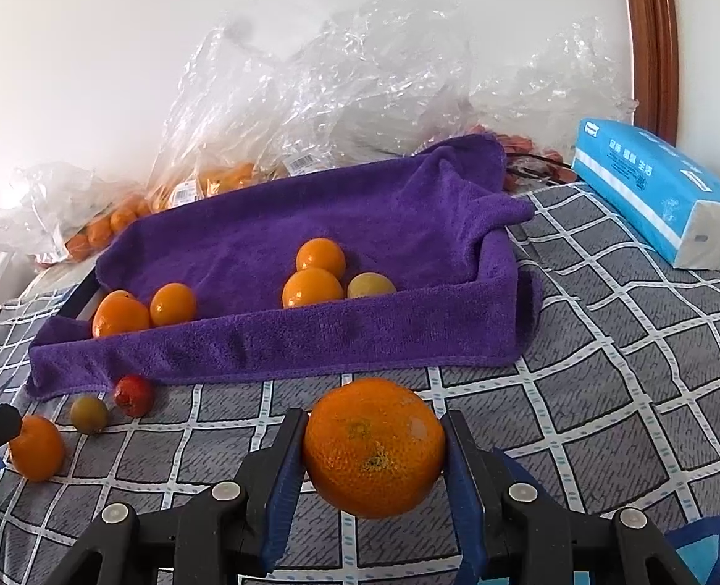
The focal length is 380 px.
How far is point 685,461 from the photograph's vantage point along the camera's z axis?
94 millimetres

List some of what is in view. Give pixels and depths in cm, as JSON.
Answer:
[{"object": "large orange", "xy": [374, 448], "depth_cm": 9.1}, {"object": "purple towel-lined tray", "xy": [306, 341], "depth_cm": 17.9}, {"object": "checked blanket", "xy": [646, 397], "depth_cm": 11.8}]

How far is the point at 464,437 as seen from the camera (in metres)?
0.09

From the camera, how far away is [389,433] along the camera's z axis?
0.307 feet

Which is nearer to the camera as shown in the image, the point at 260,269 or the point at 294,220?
the point at 260,269

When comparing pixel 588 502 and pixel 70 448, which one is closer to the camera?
pixel 588 502

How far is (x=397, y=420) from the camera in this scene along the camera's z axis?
9.7 centimetres

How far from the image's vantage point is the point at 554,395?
0.14 metres

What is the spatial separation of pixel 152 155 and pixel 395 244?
0.43 metres

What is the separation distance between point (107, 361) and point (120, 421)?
3.7 cm

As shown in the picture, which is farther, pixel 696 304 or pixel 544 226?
pixel 544 226

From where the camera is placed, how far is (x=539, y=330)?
0.18 meters

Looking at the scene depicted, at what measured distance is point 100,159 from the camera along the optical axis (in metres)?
0.48

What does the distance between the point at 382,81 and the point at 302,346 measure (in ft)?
0.87

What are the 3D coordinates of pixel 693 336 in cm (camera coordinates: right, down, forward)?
(17.3, 1.9, 14.1)

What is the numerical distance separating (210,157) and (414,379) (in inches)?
14.51

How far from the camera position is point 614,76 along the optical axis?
30.4 cm

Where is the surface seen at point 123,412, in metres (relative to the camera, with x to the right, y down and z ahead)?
(-0.144, 0.069, 0.188)
